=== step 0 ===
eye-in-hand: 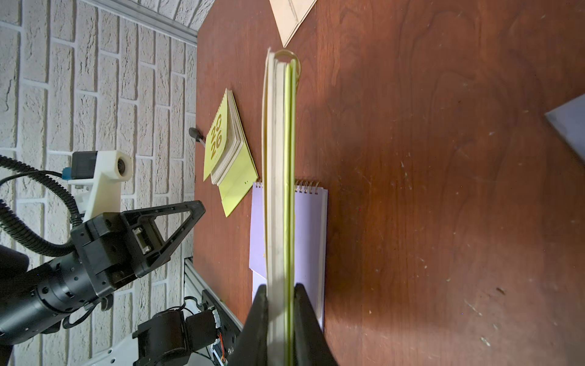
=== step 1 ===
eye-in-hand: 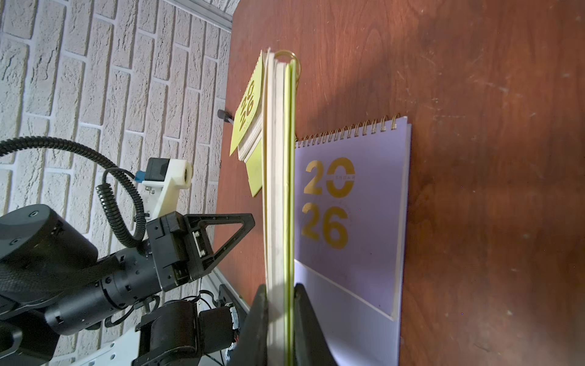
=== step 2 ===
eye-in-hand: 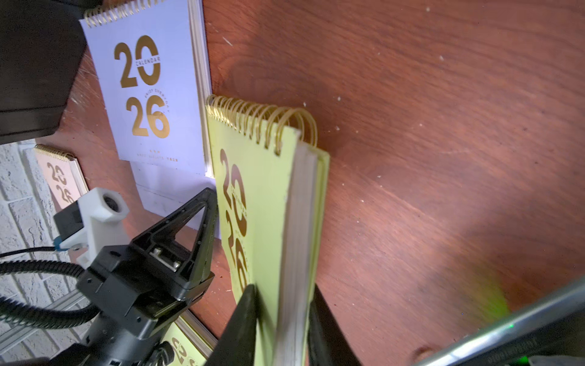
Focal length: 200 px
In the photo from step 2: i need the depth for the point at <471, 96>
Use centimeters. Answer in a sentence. The point at <471, 96> sits about 10.1 cm away.
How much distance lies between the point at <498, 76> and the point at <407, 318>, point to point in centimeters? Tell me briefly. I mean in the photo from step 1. Roughly 15.3 cm in a straight line.
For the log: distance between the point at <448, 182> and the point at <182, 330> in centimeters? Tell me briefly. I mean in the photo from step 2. Estimated: 38.9 cm.
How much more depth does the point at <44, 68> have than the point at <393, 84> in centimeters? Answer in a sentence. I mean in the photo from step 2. That's about 11.5 cm.
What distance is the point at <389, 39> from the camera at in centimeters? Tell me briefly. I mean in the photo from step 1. Around 17.8 cm.
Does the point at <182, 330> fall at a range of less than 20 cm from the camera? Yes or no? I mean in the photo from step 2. No
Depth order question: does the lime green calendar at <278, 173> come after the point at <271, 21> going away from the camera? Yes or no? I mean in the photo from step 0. No
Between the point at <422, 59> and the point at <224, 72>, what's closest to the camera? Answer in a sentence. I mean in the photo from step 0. The closer one is the point at <422, 59>.
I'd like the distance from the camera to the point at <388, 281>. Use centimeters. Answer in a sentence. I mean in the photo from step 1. It's roughly 15.0 cm from the lens.
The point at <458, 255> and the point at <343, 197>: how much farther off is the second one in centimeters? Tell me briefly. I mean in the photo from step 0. Something like 7.3 cm.
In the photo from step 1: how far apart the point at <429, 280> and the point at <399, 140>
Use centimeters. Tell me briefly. Roughly 9.2 cm in a straight line.
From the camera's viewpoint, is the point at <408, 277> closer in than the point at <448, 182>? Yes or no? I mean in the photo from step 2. No
